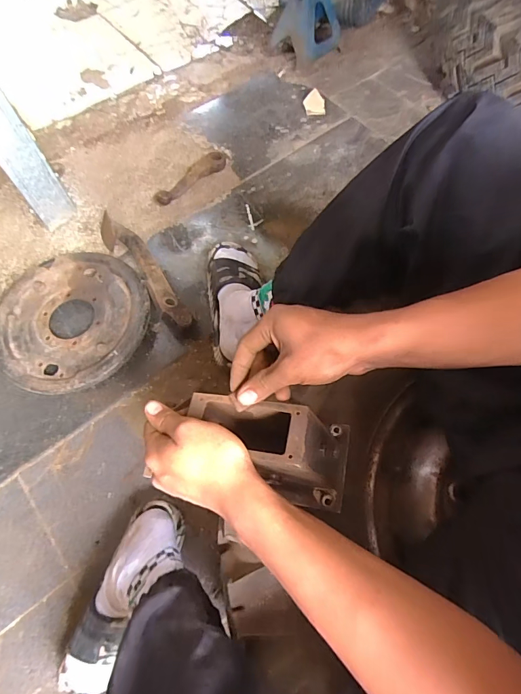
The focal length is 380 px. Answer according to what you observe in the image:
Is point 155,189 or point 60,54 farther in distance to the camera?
point 60,54

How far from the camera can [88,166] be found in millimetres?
913

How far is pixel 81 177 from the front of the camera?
2.952ft

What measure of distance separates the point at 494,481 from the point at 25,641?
66.3 centimetres

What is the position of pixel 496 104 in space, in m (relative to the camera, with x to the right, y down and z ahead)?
(0.220, -0.225, 0.352)

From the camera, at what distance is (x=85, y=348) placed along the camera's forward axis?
2.317 feet

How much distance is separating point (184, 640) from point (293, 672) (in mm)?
119

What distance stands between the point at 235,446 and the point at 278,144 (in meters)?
0.85

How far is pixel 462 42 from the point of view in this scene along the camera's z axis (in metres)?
0.83

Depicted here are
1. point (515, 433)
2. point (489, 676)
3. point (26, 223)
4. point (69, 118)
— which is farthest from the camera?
point (69, 118)

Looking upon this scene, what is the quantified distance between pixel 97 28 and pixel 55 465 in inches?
46.51

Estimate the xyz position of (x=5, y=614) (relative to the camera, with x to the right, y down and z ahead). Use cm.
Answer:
(-37.3, 39.4, 55.4)

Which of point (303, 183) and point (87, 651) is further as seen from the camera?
point (303, 183)

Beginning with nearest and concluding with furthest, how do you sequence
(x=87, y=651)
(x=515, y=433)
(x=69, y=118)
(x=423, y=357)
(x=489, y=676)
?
(x=489, y=676)
(x=423, y=357)
(x=515, y=433)
(x=87, y=651)
(x=69, y=118)

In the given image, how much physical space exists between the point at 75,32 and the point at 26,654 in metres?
1.41

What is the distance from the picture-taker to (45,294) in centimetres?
76.1

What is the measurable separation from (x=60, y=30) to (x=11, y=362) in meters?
1.00

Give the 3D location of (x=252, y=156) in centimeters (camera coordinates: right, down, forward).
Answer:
(-1.8, -46.1, 93.9)

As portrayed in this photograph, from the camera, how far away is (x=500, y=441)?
0.38m

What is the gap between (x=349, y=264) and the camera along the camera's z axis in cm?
50.9

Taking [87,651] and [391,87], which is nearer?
[87,651]

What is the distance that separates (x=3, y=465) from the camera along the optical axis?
25.31 inches

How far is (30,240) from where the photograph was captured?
2.736 feet
